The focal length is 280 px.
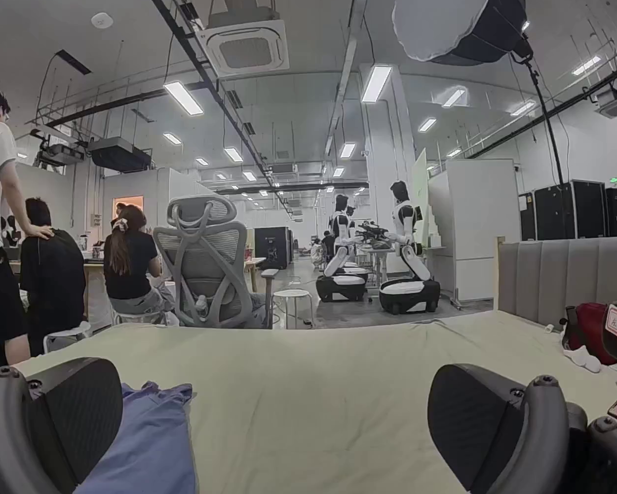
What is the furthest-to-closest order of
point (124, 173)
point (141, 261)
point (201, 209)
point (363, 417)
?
point (124, 173) > point (141, 261) > point (201, 209) > point (363, 417)

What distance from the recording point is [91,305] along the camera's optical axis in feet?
6.73

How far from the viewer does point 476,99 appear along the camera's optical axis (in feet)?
20.97

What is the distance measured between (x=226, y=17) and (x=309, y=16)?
2.52 m

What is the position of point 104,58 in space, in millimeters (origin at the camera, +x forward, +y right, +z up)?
(4094, -4367, 4136)

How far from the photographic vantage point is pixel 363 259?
195.72 inches

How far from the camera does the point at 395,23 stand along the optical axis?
128.8 centimetres

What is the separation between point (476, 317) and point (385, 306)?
2.08 m

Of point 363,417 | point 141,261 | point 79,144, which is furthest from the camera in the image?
point 79,144

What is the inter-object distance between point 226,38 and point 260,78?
3.91 metres

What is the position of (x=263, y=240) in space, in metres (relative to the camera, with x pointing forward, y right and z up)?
(8.137, -1.300, 0.191)

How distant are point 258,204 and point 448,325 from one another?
25.601 feet

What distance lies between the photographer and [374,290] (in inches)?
167.58

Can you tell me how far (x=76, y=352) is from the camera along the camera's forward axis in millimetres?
790

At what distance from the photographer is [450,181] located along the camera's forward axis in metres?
3.11

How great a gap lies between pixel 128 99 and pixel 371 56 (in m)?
5.26

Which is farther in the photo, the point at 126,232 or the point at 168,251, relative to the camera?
the point at 126,232

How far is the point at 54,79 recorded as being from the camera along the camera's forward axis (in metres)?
4.07

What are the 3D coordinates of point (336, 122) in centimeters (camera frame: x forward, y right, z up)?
(711.3, 81.2, 334.9)

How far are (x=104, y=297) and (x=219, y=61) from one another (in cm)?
311.9

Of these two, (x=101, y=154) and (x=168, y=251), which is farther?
(x=101, y=154)

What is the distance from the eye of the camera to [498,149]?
7.21 m

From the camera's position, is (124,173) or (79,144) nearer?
(79,144)
